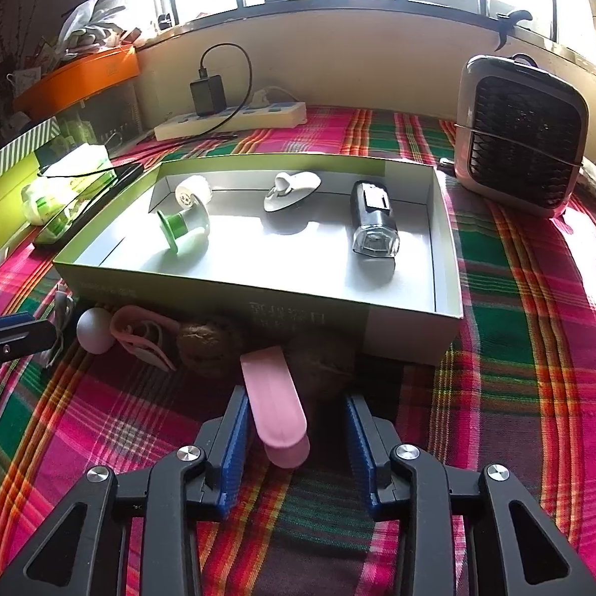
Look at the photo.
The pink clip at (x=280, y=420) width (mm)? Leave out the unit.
17

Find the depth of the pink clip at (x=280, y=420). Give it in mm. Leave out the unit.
102

